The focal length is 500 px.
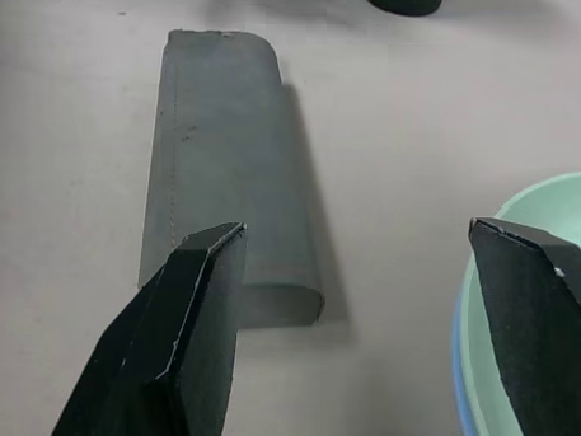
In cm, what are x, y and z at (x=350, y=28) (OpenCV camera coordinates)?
(3.9, -12.2, 31.4)

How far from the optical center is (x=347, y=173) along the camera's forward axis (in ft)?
0.751

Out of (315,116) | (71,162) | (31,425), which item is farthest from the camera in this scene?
(315,116)

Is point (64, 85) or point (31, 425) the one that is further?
point (64, 85)

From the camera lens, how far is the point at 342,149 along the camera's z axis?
239 millimetres

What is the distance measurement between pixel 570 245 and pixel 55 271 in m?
0.164

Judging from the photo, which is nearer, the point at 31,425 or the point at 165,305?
the point at 165,305

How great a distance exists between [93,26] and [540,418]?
0.294 metres

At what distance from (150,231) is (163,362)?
0.115 metres

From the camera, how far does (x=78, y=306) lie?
0.172 metres

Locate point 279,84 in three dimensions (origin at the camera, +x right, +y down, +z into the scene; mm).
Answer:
(-6, -66, 245)

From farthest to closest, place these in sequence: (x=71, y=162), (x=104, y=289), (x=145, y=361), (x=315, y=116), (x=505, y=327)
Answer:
(x=315, y=116) → (x=71, y=162) → (x=104, y=289) → (x=505, y=327) → (x=145, y=361)

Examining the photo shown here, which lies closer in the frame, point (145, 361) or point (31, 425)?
point (145, 361)

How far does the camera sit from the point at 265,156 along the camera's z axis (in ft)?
0.664

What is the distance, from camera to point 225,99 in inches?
8.75

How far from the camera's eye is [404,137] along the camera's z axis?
252mm

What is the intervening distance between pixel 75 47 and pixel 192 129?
0.369 ft

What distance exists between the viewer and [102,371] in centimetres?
6.3

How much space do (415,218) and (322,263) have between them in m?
0.051

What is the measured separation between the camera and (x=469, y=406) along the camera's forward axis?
121 mm

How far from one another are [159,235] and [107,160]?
6.5 centimetres

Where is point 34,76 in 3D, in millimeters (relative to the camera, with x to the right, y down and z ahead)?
(-128, -71, 248)

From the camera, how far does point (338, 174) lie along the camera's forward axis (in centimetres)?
22.7
